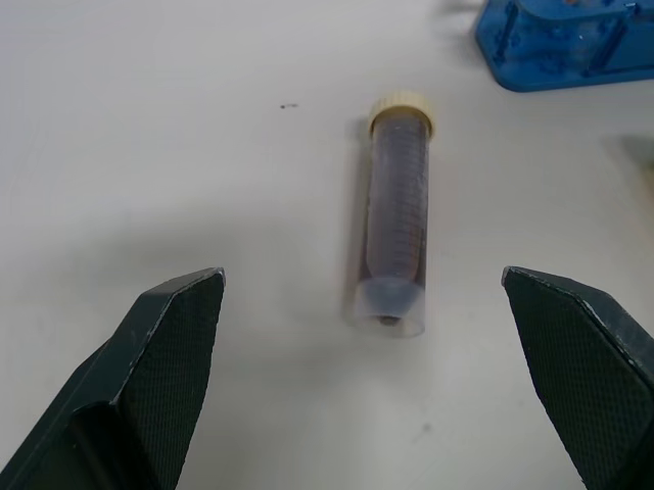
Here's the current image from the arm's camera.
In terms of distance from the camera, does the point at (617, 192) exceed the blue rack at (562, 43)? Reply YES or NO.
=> NO
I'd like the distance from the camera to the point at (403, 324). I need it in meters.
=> Roughly 0.161 m from the viewpoint.
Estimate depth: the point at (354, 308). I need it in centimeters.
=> The depth is 16.9 cm.
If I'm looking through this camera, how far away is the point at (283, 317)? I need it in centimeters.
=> Depth: 16.6 cm.
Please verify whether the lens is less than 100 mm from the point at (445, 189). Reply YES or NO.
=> NO
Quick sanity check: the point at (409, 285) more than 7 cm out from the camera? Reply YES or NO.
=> YES
